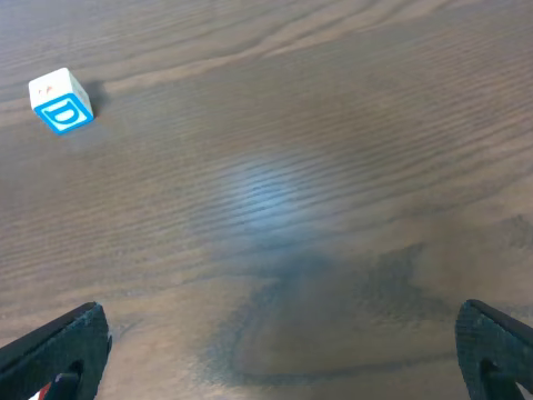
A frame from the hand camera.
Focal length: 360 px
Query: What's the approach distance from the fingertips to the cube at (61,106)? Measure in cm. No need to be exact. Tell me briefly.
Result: Along the tool axis, the cube at (61,106) sits beyond the tool tip by 19 centimetres.
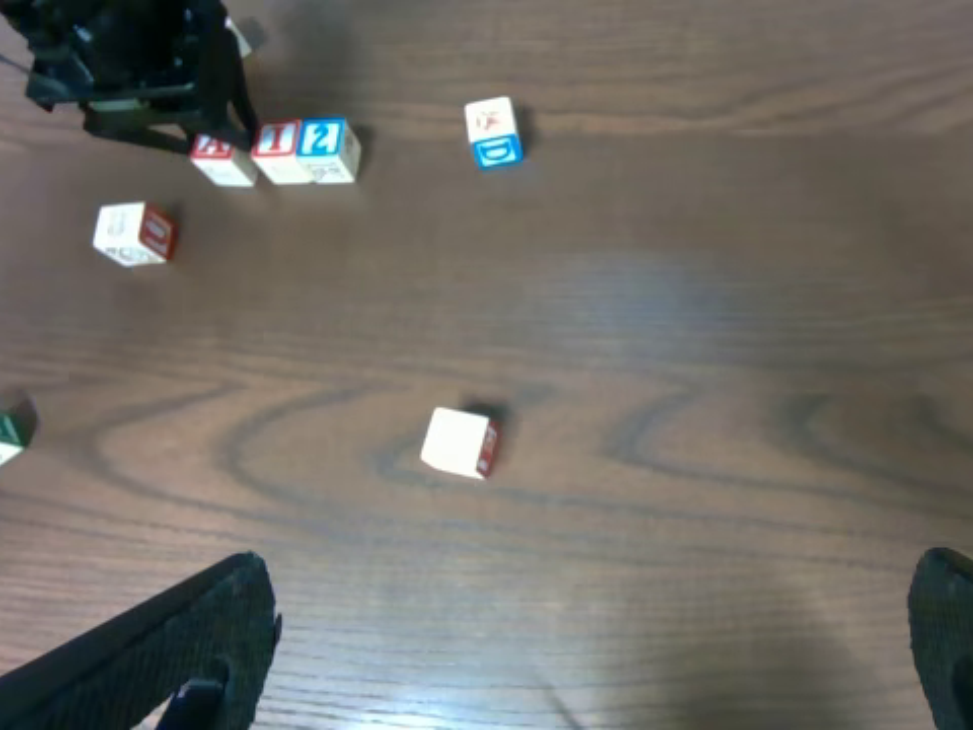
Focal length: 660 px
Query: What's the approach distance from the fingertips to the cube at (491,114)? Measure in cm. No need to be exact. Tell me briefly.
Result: Along the tool axis, the cube at (491,114) sits beyond the tool tip by 38 centimetres.
